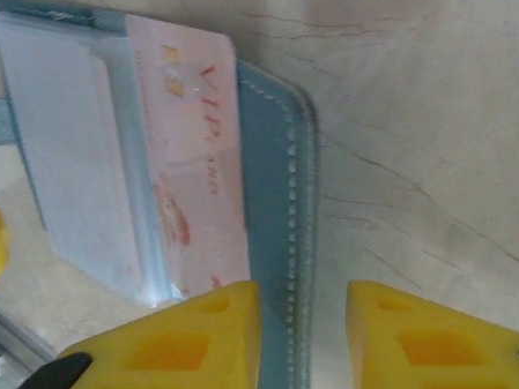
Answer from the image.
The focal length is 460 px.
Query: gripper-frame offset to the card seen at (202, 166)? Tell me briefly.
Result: 2.6 cm left, 1.3 cm up and 3.4 cm forward to reach the card seen at (202, 166).
